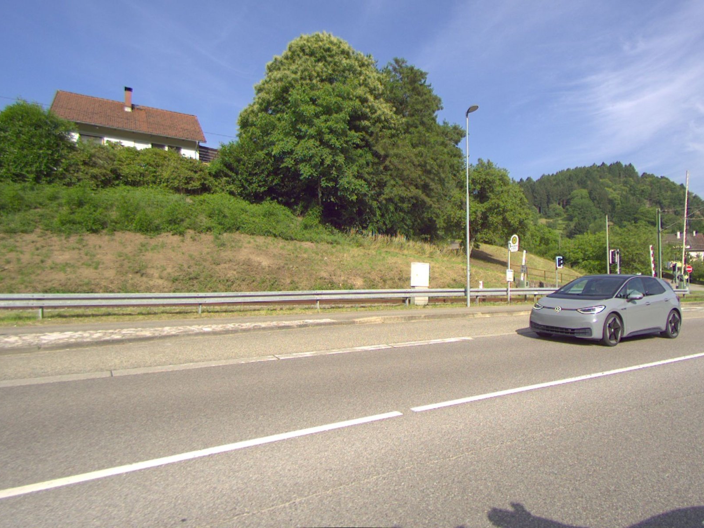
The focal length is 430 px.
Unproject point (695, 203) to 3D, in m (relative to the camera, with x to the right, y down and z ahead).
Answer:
(28.36, -4.80, 35.87)

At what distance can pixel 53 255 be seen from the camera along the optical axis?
2081cm

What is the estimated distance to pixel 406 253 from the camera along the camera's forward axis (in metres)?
31.6

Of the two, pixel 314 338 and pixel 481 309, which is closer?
pixel 314 338

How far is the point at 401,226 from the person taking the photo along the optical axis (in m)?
36.6

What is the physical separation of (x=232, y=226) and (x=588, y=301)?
2149 cm

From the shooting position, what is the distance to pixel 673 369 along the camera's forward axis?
6.79m

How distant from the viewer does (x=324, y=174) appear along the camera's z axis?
3116 cm

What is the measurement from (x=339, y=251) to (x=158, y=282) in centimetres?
1141

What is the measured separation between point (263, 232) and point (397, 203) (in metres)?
13.3

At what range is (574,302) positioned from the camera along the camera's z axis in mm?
10214

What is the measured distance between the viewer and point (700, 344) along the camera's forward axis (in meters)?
9.44

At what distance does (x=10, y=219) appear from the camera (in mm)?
22256

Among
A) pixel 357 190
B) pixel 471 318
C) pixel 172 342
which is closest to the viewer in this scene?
pixel 172 342

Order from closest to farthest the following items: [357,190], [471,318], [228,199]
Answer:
[471,318]
[228,199]
[357,190]

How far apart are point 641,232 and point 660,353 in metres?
83.0

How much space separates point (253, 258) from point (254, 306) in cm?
1094

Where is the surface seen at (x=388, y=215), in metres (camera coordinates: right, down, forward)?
(2.98, -3.84, 35.66)

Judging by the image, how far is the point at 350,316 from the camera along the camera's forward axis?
12.7 metres

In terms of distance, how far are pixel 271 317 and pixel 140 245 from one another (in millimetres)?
14439

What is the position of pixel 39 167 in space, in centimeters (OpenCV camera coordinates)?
(-1846, -547, 2556)

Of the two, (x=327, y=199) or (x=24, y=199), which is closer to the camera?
(x=24, y=199)

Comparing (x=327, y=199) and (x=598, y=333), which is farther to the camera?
(x=327, y=199)
